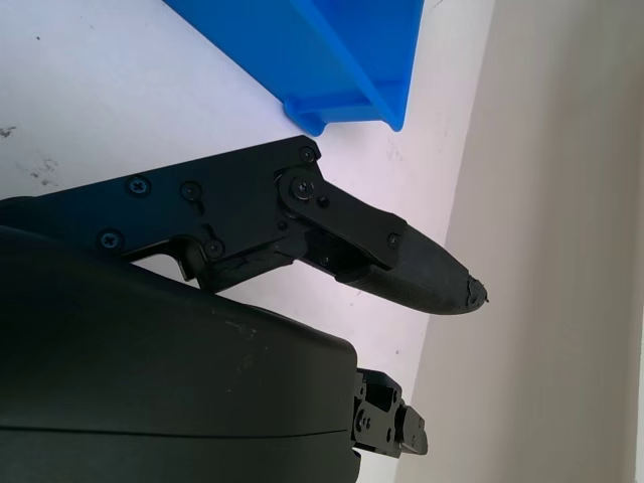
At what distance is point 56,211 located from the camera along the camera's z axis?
0.065m

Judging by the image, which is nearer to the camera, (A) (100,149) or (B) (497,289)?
(A) (100,149)

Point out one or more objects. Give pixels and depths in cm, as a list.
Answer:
- tray [343,60]: 20.1 cm

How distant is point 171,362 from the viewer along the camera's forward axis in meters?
0.060

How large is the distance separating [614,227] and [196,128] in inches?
20.13

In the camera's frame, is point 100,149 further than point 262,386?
Yes

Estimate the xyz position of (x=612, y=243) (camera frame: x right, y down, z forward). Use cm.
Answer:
(34.9, 0.0, 48.5)

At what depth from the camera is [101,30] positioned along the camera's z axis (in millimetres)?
172

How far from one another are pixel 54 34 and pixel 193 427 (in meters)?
0.173

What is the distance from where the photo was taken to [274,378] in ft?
0.243

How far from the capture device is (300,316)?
29.5 centimetres

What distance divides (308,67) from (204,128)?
0.221ft

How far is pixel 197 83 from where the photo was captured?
0.213m

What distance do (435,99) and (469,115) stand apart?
0.506 feet

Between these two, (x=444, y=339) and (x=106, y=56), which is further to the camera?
(x=444, y=339)

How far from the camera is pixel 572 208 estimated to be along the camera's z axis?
1.708 ft

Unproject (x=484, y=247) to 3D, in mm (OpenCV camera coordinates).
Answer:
(215, 6, 550)

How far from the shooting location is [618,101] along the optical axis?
1.795 feet
